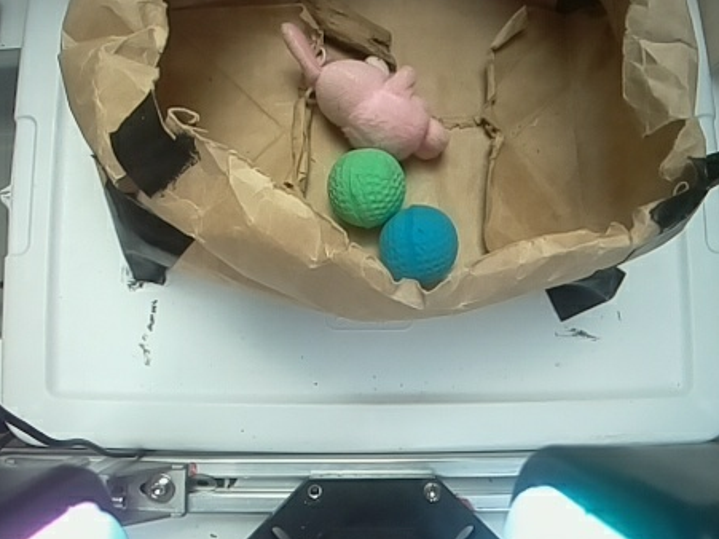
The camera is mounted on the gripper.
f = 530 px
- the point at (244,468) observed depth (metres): 0.273
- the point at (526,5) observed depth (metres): 0.326
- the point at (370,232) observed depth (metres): 0.293
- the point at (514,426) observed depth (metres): 0.292
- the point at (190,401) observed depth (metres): 0.278
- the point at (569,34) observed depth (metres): 0.322
